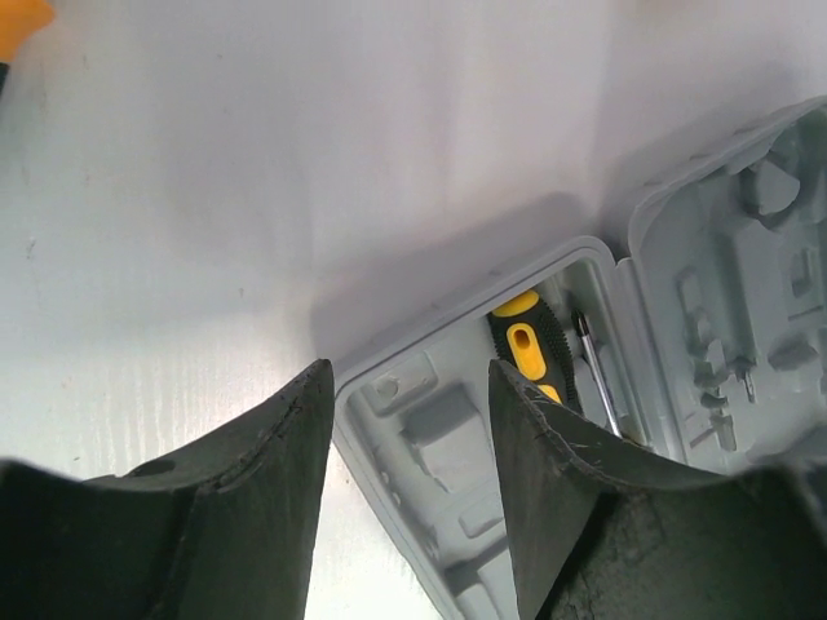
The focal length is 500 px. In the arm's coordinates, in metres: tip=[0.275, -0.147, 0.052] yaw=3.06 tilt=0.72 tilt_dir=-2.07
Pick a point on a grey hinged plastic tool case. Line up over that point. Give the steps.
Grey hinged plastic tool case: pixel (707, 319)
Where the gripper would land: (390, 354)
Gap right in the picture ≈ 0.161 m
Gap up in the picture ≈ -0.006 m, after correcting for the viewing angle (in raw pixels, the point is above the landing spot)
Picture right, in the arm's axes = (cos(yaw), sin(yaw)) = (cos(3.06), sin(3.06)) = (-0.997, 0.082)
Picture up, in the arm's axes = (-sin(yaw), cos(yaw)) = (-0.082, -0.997)
Move = gap right × picture right + gap up × picture up = 0.161 × (-0.997, 0.082) + (-0.006) × (-0.082, -0.997) = (-0.160, 0.019) m
Goal = tip + move = (0.275, -0.147) + (-0.160, 0.019) = (0.115, -0.128) m
Length of the move = √((-0.160)² + 0.019²) = 0.161 m
Lined up to begin with (within 0.02 m)? 0.161 ≥ 0.02, so no
